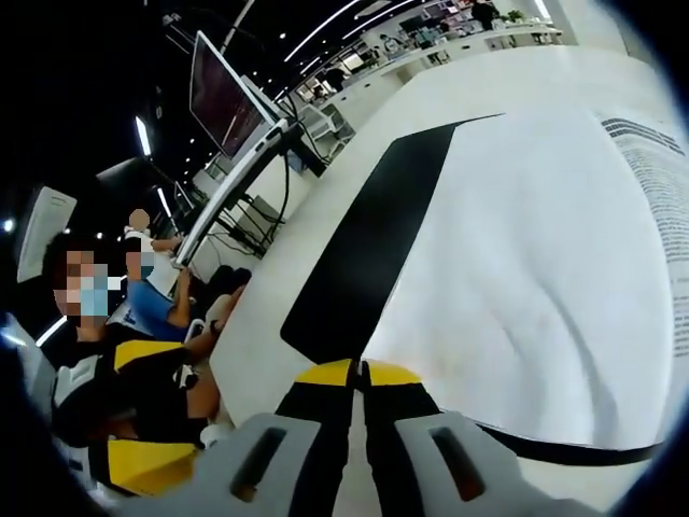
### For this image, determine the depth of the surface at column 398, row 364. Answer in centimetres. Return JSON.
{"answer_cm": 11.9}

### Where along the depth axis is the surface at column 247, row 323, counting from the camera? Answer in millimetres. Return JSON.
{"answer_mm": 274}

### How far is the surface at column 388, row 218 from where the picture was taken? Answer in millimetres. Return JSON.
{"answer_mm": 210}

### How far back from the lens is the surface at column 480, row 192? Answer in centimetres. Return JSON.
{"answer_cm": 15.1}

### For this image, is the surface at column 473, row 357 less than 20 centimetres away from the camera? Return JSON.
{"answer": true}

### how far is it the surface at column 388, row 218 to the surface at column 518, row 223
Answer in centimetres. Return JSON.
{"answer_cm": 12.0}

